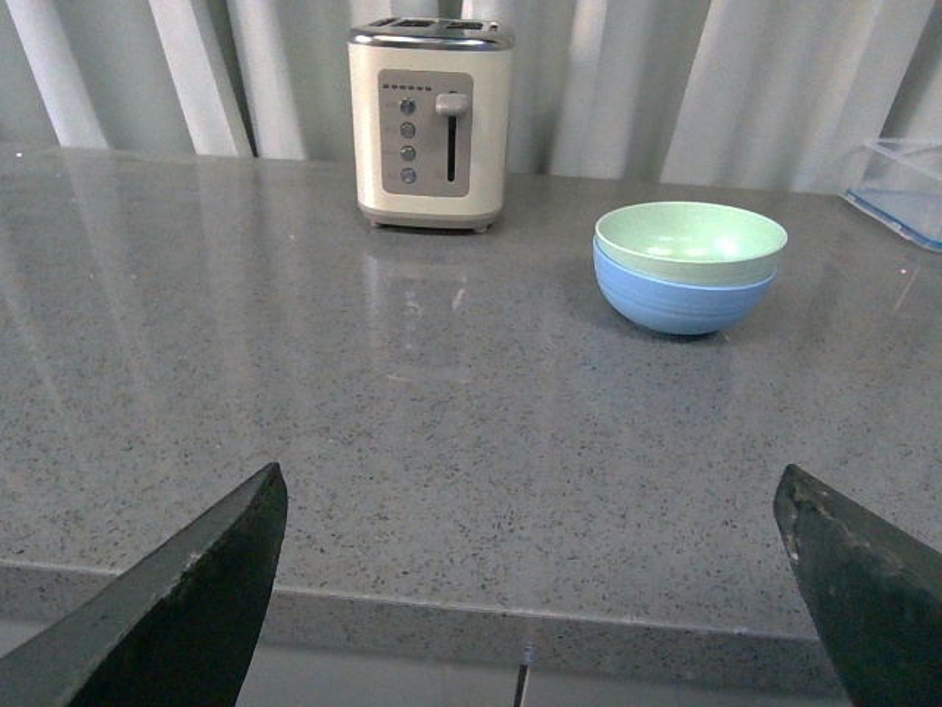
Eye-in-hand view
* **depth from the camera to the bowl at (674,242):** 47.8 cm
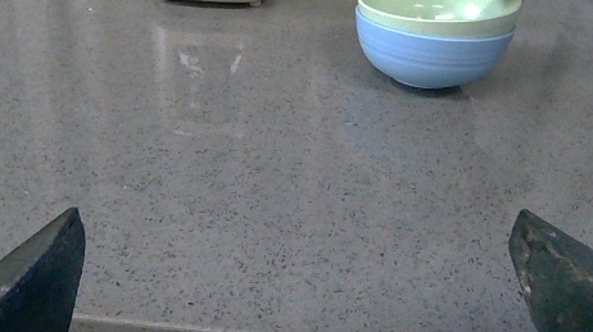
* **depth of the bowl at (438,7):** 47.1 cm
